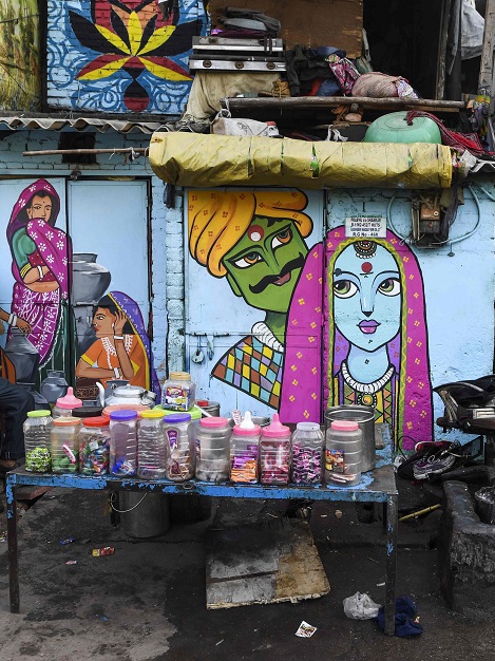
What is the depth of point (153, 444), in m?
3.490
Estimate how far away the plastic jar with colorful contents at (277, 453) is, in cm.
340.6
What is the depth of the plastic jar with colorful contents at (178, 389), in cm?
423.8
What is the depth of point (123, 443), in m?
3.527
